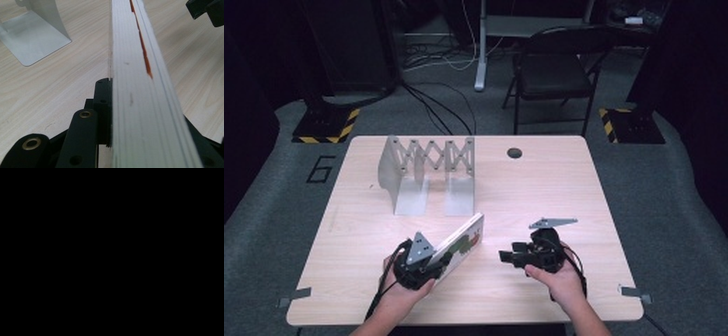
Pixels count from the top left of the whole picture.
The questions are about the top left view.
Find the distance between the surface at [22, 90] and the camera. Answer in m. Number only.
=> 0.194
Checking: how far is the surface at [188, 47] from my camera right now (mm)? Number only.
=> 252
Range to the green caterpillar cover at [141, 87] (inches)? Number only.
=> 2.7
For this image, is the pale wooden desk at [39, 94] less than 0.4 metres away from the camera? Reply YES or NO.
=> YES
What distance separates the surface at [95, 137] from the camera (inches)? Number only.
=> 2.6
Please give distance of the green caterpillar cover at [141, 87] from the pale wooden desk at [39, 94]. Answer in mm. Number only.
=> 162
